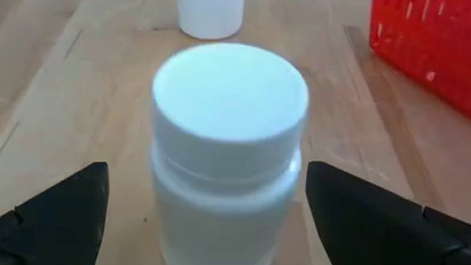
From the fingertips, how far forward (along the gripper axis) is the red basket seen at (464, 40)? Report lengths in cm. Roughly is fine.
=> about 6 cm
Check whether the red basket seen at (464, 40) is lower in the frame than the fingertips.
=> no
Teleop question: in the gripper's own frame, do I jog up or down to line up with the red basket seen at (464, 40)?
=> up
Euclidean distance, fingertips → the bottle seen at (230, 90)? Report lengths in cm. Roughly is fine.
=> about 4 cm
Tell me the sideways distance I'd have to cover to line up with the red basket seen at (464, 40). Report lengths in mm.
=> right: 110 mm
